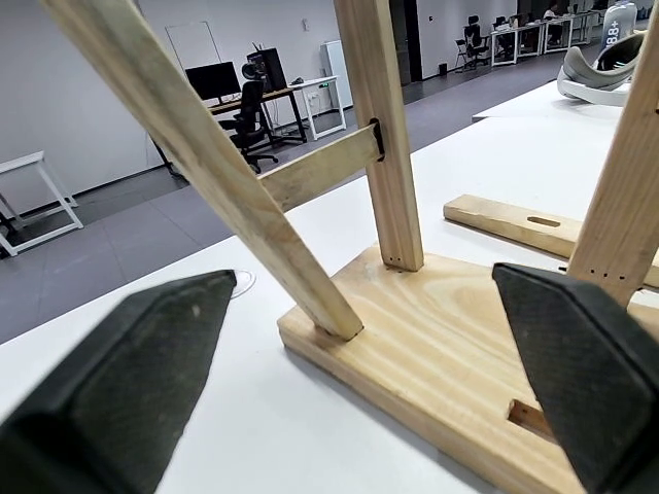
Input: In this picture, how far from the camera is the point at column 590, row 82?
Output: Somewhere near 63.3 centimetres.
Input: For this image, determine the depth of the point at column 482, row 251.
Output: It's roughly 31.6 centimetres from the lens.
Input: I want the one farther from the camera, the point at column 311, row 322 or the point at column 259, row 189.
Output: That's the point at column 311, row 322.
